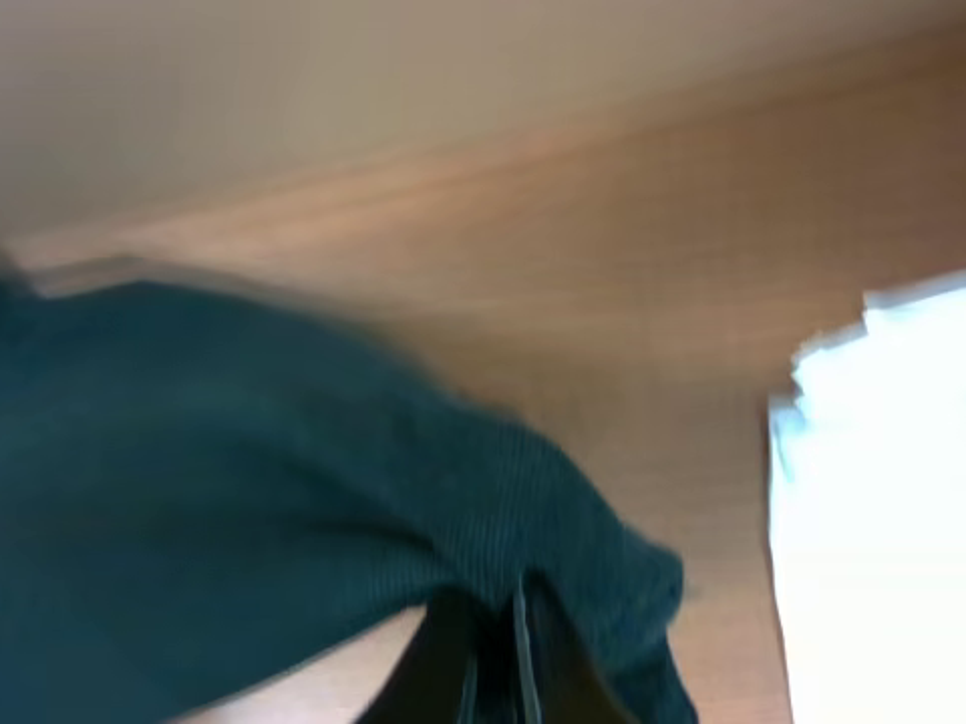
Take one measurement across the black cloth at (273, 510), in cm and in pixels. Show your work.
Actual span ≈ 21.9 cm
Edges: (273, 308), (273, 674)
Span in the image = 674 - 308 = 366 px
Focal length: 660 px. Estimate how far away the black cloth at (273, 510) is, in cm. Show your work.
Depth = focal length × actual span / span in the image = 660 × 21.9 / 366 = 39.5 cm
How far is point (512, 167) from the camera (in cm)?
42.1
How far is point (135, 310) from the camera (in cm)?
43.6
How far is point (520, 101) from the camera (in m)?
0.416
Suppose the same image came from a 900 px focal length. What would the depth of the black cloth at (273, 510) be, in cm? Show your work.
Depth = focal length × actual span / span in the image = 900 × 21.9 / 366 = 53.9 cm
